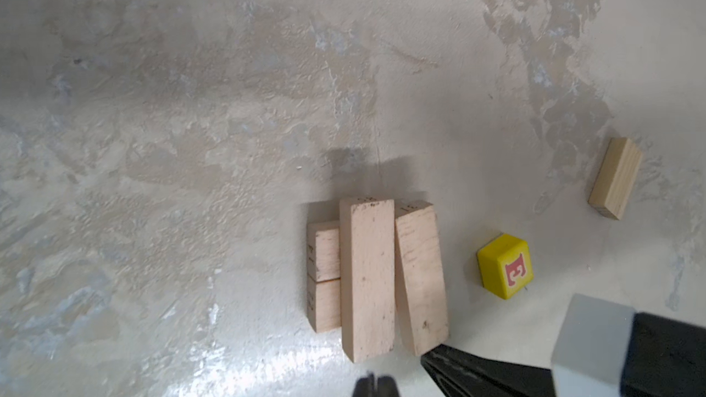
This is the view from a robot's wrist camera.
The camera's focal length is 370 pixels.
estimated width of the lettered yellow block @ [505, 266]: 4 cm
nearer the camera, the tower @ [368, 277] or the lettered yellow block @ [505, 266]: the tower
